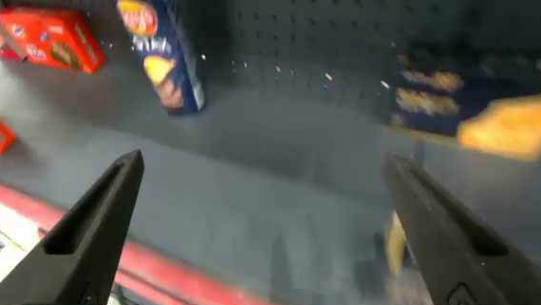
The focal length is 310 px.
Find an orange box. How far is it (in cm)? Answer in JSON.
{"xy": [48, 31], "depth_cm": 53.1}
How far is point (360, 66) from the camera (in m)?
0.396
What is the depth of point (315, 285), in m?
0.313
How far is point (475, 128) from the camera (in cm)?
35.7
